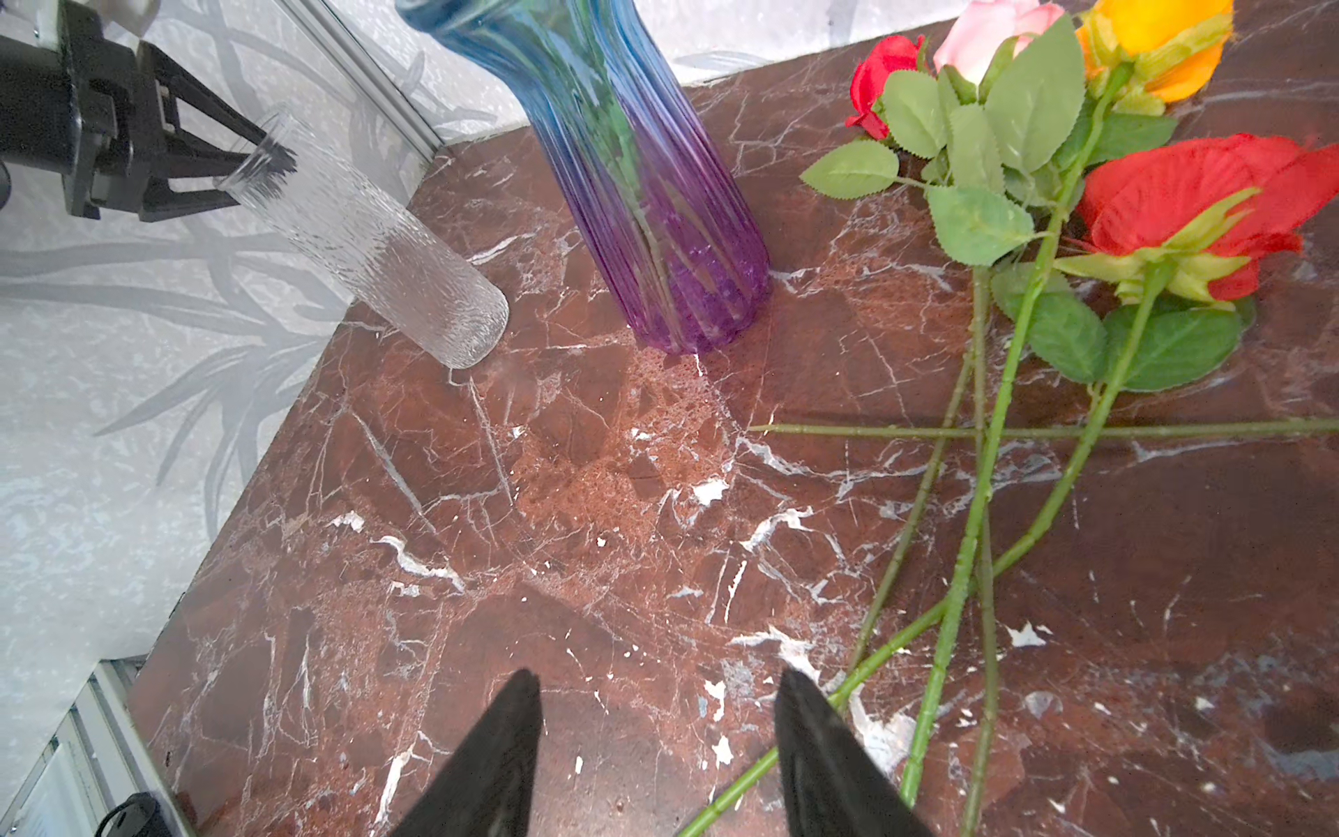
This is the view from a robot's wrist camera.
true width of the vase located at 295,181 (cm)	7
the vase located at 295,181 z distance from camera (cm)	30
the green stem located at 959,388 camera distance (cm)	23
